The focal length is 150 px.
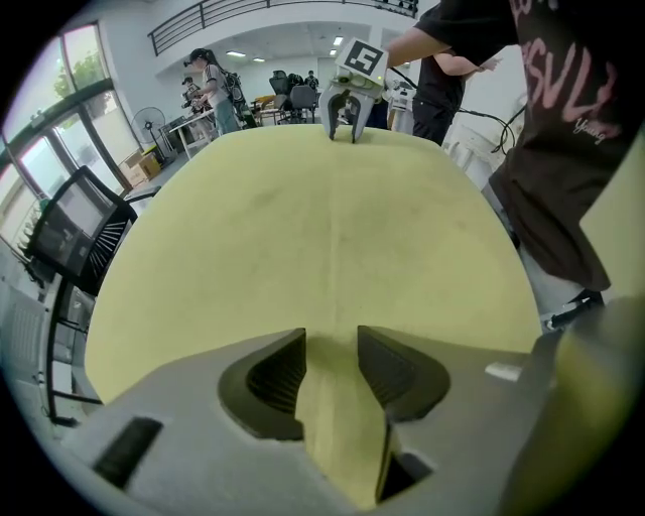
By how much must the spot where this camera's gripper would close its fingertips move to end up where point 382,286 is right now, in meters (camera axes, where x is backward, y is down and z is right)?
(-0.021, -0.025, 0.042)

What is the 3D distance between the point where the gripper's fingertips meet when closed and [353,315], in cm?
1.6

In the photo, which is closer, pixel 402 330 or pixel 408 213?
pixel 402 330

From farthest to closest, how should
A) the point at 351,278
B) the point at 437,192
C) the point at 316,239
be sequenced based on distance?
1. the point at 437,192
2. the point at 316,239
3. the point at 351,278

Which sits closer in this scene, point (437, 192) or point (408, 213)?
point (408, 213)

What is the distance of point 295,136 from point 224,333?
0.413 m

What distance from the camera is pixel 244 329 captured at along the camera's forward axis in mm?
123

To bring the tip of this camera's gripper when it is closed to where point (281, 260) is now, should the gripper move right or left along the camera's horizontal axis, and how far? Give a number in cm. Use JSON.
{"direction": "left", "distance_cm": 5.2}

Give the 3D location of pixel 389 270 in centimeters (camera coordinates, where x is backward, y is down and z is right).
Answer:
(-13.9, 1.5, 5.9)

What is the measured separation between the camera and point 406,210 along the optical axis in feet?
0.595

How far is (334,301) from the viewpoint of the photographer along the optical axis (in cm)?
12.4

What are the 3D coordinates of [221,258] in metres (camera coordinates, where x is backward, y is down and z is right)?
(-0.142, 0.003, -0.112)

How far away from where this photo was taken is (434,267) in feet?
0.461

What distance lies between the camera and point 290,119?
8.406 feet

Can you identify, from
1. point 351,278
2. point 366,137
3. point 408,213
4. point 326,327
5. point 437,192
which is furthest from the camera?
point 366,137

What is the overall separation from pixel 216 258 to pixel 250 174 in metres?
0.160

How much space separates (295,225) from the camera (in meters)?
0.165

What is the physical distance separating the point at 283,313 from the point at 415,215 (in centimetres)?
19.0

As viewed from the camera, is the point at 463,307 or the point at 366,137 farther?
the point at 366,137

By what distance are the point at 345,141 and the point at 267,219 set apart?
26.8 centimetres

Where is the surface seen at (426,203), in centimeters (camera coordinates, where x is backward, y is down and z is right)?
(-19.1, -7.6, 14.4)

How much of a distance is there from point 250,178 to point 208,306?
19.7 cm

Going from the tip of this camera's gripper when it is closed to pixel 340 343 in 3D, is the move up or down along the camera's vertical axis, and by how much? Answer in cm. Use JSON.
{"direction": "down", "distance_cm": 2.0}

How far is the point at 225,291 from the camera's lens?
12.5cm

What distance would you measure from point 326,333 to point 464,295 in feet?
0.477

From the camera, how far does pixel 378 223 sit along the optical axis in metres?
0.168

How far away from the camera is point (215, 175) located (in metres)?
0.227
